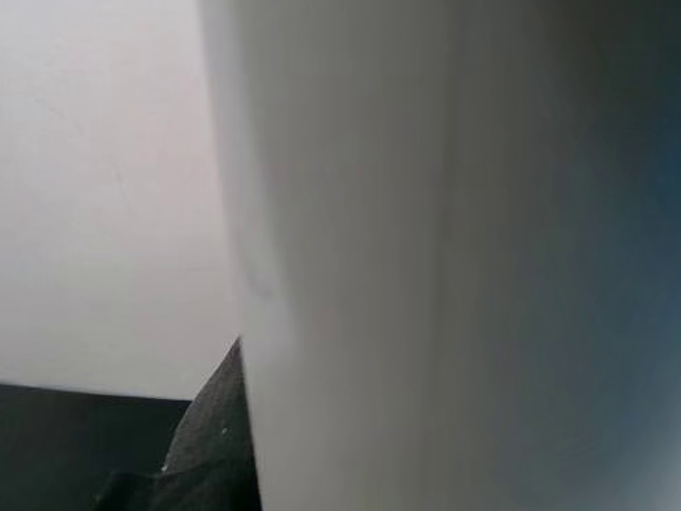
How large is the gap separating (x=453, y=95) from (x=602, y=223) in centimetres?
2.7

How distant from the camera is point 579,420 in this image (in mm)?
68

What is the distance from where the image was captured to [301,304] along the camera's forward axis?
0.102 m

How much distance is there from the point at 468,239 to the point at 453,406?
2.2 centimetres

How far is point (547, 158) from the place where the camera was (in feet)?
0.229

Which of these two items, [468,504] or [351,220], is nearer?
[468,504]

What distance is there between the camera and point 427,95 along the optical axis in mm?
81

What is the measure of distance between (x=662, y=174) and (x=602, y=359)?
26 millimetres

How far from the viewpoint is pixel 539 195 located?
70 millimetres

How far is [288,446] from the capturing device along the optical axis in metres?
0.071

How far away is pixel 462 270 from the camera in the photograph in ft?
0.243

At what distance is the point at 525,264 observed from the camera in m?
0.070

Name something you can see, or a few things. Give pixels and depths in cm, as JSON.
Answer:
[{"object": "leg", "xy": [467, 231], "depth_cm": 7.5}]

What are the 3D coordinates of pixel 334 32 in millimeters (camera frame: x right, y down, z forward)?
(-1, -51, 124)

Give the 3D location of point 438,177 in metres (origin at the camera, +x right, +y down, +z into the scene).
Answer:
(0.014, -0.011, 0.079)

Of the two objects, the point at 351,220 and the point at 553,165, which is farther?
the point at 351,220

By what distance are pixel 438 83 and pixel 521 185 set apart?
2.0 centimetres
